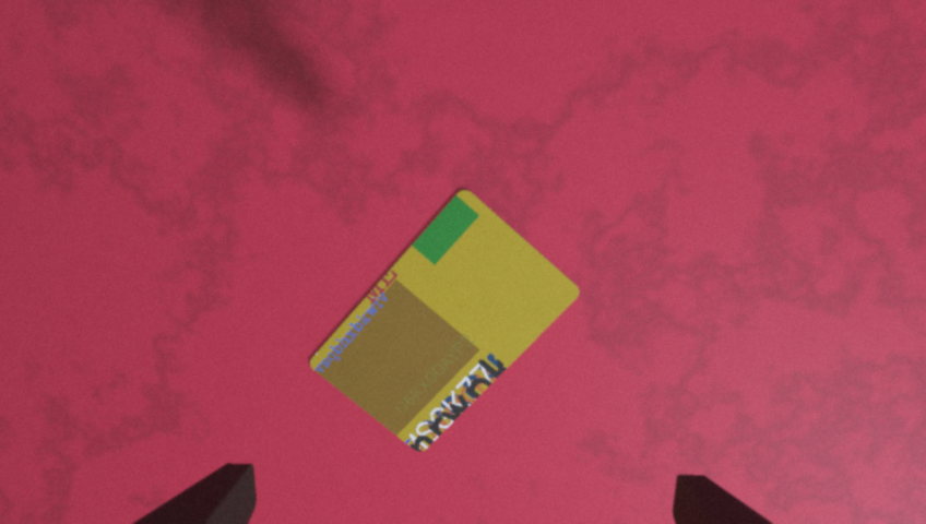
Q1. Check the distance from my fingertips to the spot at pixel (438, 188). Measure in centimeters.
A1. 9.7 centimetres

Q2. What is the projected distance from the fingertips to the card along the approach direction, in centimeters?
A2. 7.7 centimetres

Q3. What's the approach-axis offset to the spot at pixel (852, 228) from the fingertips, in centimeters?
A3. 7.3 centimetres

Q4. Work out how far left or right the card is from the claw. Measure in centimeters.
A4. left by 0.8 centimetres

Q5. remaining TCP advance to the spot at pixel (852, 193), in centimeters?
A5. 7.4 centimetres

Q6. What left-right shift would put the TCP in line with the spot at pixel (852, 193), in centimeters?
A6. right by 12.3 centimetres

